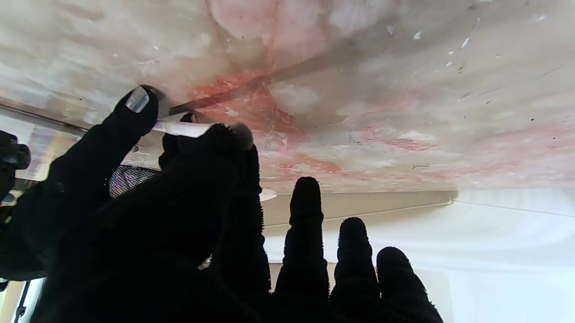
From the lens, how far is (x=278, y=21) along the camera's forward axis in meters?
0.104

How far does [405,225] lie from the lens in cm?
42.9

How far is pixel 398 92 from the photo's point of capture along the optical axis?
15.0 centimetres

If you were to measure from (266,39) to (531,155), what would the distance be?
0.285m

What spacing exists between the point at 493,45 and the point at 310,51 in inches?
3.23

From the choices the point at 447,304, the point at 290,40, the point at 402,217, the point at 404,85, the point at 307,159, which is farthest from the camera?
the point at 402,217

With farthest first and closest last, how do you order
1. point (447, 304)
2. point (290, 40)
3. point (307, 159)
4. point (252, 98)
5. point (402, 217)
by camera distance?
point (402, 217), point (447, 304), point (307, 159), point (252, 98), point (290, 40)

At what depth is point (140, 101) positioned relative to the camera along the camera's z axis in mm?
159

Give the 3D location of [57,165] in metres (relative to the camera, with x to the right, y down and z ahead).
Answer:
(-0.141, 0.000, 0.146)

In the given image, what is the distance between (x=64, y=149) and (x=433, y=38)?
40.8 centimetres

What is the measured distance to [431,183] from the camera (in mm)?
381

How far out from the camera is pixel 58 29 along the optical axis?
0.117 metres

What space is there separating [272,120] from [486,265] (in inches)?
14.97

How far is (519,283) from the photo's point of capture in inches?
12.81

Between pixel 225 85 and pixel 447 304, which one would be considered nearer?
pixel 225 85

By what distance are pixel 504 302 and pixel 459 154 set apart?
238 mm

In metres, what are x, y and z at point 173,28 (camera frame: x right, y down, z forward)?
(-0.054, -0.063, 0.112)

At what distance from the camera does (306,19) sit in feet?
0.335

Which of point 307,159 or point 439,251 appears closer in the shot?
point 307,159

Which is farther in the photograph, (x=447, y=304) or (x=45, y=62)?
(x=447, y=304)

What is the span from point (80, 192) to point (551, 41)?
10.06 inches

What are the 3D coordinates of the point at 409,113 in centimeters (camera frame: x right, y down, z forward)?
(8.5, -3.7, 17.6)

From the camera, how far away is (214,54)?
0.127 m
